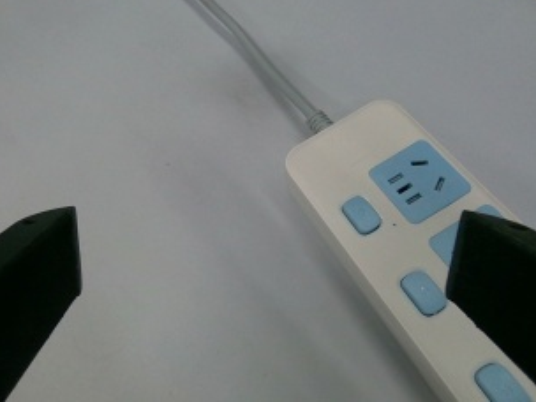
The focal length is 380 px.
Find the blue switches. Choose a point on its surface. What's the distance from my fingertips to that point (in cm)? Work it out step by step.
Where the fingertips would meet: pixel (253, 212), depth ≈ 11.2 cm
Blue switches: pixel (360, 215), depth ≈ 17.8 cm
Forward = object depth - fingertip depth = 17.8 - 11.2 = 6.6 cm
Right of the fingertips ≈ 5.5 cm
Down from the fingertips ≈ 0.5 cm
Total distance = √(forward² + right² + down²) = √(6.6² + 5.5² + 0.5²) = 8.6 cm
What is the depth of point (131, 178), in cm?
25.0
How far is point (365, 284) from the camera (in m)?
0.17
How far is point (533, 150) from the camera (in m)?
0.20
